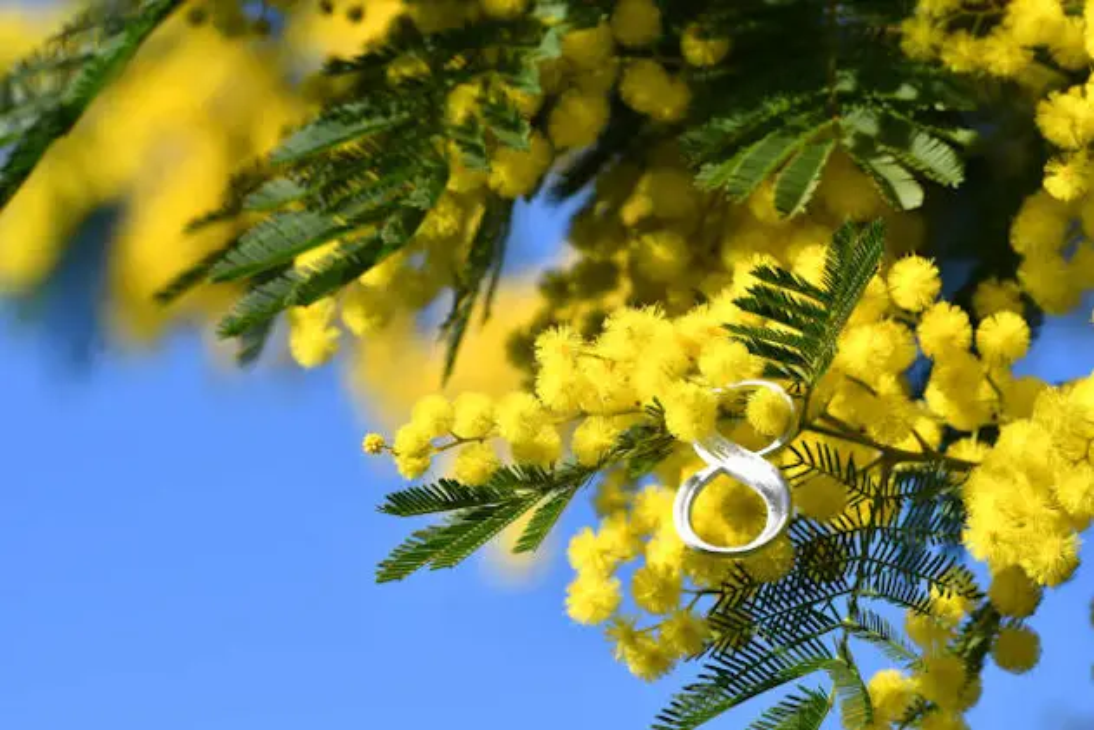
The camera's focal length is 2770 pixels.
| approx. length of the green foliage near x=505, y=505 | 4 cm |
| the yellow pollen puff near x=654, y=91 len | 1 cm |
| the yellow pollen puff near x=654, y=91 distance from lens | 44 cm |
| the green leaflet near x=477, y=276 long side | 3 cm |
